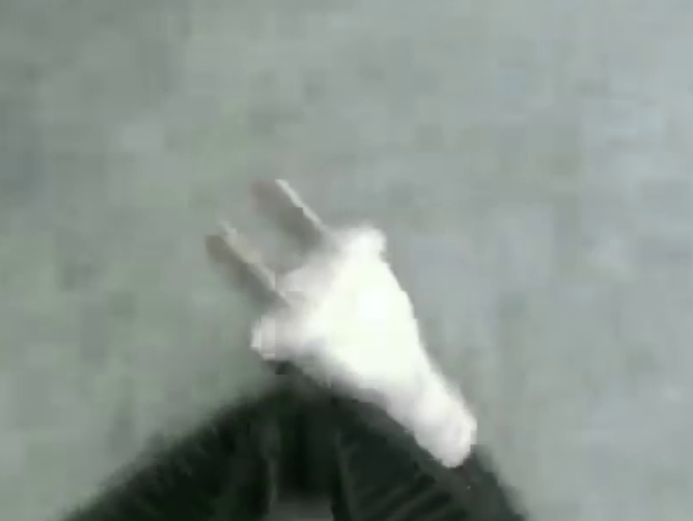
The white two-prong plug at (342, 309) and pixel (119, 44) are 46 mm apart.
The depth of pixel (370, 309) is 112 mm.
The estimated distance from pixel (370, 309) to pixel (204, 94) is 38 mm.
